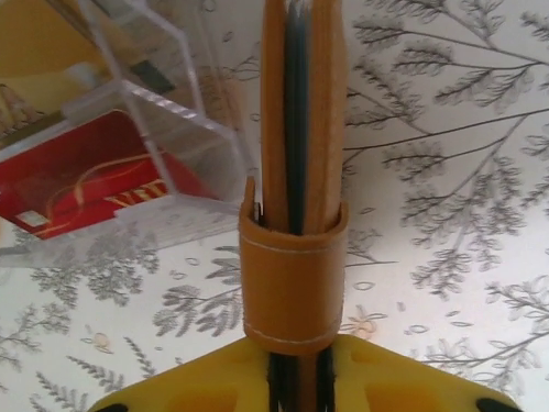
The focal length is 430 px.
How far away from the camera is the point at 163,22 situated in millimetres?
136

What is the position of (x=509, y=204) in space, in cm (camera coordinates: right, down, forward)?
(7.1, 0.0, 12.6)

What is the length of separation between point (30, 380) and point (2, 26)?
0.200 m

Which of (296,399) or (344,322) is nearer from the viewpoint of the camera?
(296,399)

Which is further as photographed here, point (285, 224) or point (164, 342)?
point (164, 342)

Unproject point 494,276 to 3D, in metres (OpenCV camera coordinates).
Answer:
(0.070, 0.022, 0.133)

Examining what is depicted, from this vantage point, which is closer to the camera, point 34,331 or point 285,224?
point 285,224

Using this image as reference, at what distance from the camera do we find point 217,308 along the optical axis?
0.178m

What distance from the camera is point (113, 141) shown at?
0.418 feet

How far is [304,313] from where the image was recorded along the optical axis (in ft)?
0.233

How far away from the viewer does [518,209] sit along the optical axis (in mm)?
126

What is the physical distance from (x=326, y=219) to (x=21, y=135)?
0.411ft

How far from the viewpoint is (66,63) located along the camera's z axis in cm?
12.1

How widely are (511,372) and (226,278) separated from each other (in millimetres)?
107

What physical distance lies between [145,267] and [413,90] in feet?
0.429

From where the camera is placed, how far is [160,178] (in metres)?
0.140

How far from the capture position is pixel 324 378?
0.081 metres

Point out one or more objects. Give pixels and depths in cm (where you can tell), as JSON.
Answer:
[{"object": "card holder", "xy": [295, 132], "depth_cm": 7.2}, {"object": "credit cards", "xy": [69, 187], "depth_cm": 14.8}, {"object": "clear plastic box", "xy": [146, 44]}]
